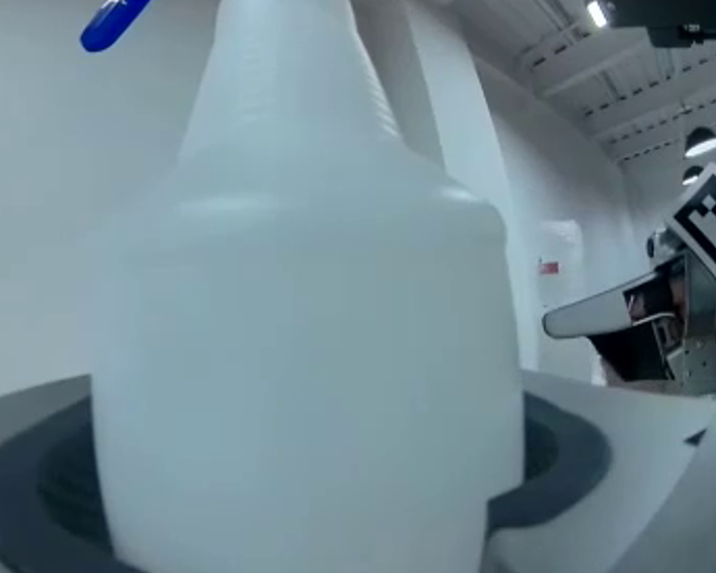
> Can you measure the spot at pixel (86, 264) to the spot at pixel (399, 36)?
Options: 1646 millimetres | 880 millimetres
1646 millimetres
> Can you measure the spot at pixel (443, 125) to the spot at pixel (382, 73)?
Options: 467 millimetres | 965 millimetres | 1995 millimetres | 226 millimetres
467 millimetres
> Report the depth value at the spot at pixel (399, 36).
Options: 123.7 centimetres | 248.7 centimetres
123.7 centimetres
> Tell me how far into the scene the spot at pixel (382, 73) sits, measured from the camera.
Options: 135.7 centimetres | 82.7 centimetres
135.7 centimetres
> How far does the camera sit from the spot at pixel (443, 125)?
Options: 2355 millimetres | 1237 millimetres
1237 millimetres
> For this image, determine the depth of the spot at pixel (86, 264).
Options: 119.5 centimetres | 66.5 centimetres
66.5 centimetres
